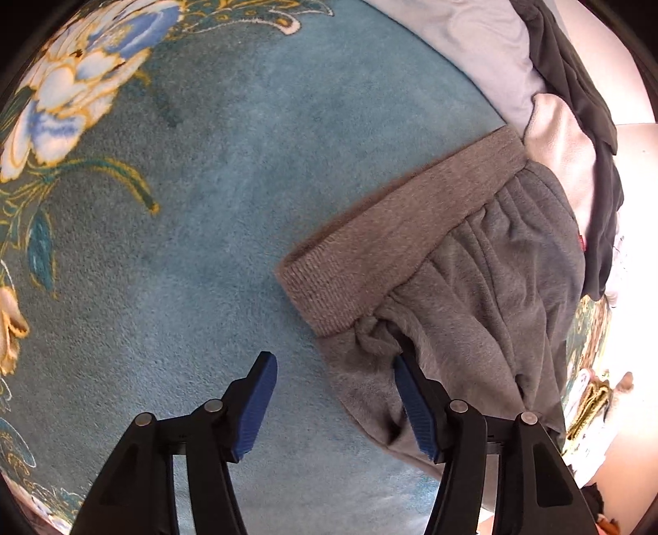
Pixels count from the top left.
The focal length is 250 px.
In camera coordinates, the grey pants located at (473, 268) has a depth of 14.5 cm.
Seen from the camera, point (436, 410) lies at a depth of 7.1 cm.
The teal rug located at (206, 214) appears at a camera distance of 10.8 cm.
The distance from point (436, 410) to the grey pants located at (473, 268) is 10.8 cm.
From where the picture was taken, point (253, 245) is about 11.8 cm away.
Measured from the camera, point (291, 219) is 12.4 cm away.
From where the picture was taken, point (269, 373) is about 10.1 cm away.
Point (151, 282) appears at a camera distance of 10.1 cm.
